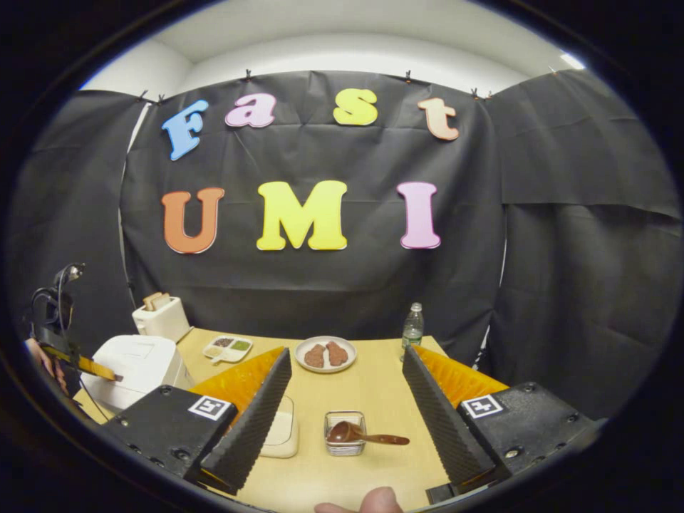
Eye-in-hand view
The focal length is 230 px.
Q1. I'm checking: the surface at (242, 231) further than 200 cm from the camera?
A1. No

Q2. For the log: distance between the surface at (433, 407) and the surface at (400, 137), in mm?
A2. 1120

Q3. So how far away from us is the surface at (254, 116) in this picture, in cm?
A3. 82

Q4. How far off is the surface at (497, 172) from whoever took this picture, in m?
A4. 0.91

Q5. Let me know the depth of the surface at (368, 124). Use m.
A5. 0.91

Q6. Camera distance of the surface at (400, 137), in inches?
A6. 36

